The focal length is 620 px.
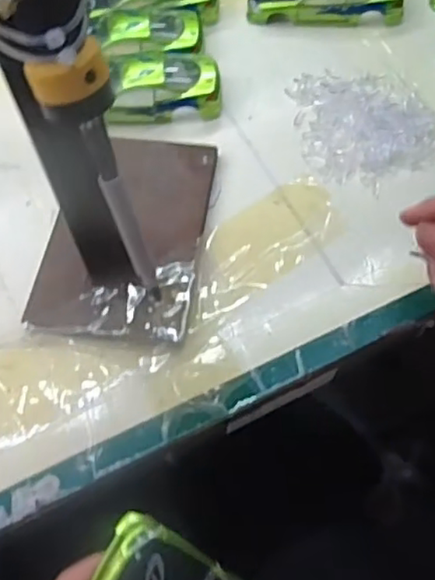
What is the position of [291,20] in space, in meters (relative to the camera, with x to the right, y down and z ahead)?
(0.064, -0.228, 0.496)

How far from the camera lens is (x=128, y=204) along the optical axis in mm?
263

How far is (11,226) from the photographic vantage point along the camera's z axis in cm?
42.9

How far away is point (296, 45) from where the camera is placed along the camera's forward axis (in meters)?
0.49

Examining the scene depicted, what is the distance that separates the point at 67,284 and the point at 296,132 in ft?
0.65

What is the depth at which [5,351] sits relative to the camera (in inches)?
15.34

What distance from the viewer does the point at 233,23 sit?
1.636 ft

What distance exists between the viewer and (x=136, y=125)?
17.87 inches

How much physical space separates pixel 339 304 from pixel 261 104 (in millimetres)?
171

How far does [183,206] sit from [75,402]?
14.1 cm

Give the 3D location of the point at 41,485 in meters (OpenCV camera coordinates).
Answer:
(-0.096, 0.104, 0.360)

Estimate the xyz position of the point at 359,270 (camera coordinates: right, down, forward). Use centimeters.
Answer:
(9.0, -1.4, 40.1)

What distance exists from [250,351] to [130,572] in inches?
5.27

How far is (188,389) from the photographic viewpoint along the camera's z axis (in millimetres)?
374

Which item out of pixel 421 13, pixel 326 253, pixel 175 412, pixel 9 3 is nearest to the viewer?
pixel 9 3

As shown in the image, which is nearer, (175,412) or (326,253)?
(175,412)

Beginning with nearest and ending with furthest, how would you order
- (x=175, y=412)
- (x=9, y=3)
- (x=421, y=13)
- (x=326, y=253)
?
(x=9, y=3) → (x=175, y=412) → (x=326, y=253) → (x=421, y=13)

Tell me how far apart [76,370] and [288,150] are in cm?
21.1

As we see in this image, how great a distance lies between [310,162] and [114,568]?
0.28 m

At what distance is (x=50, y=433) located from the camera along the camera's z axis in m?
0.37

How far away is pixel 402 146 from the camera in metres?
0.44

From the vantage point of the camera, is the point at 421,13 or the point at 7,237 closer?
the point at 7,237
